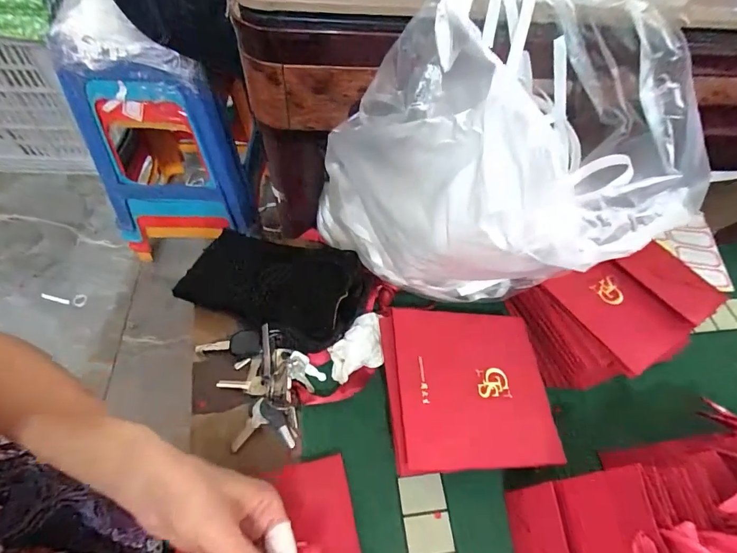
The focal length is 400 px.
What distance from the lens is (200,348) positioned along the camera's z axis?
0.426 m

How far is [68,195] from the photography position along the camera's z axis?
1142 millimetres

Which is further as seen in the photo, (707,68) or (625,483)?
(707,68)

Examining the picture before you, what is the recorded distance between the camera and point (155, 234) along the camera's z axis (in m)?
1.015

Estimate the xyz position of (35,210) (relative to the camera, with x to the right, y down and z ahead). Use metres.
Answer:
(-0.967, -0.192, 1.163)

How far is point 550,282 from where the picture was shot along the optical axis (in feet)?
1.312

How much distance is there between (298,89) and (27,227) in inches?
45.45

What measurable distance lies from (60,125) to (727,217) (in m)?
1.501

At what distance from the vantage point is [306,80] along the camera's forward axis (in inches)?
13.93

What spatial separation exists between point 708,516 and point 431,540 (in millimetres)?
196

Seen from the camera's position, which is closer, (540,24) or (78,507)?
(540,24)

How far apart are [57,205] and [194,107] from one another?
66.3 centimetres

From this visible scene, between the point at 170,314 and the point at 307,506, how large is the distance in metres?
0.723

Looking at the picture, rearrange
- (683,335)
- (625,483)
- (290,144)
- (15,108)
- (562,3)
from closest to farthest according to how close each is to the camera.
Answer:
(625,483), (562,3), (683,335), (290,144), (15,108)

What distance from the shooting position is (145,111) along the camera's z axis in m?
0.767

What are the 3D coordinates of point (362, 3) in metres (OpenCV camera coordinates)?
(-0.005, -0.218, 0.321)

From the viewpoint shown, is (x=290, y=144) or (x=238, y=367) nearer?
(x=238, y=367)

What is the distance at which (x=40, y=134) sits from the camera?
3.718 ft

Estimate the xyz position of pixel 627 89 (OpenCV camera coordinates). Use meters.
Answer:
(0.211, -0.152, 0.326)

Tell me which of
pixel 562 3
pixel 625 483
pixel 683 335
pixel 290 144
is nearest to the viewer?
pixel 625 483

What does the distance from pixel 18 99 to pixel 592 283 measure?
1.382m

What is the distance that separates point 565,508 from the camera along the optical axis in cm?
29.6

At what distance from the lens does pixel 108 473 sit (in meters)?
0.282
